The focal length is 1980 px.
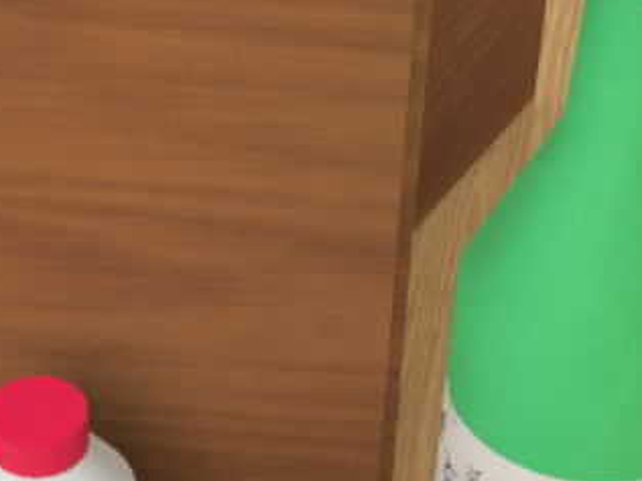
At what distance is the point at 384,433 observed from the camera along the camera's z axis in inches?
25.46

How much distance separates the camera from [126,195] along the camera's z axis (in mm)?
584

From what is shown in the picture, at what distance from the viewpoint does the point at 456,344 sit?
1.732 ft

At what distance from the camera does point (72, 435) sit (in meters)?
0.573
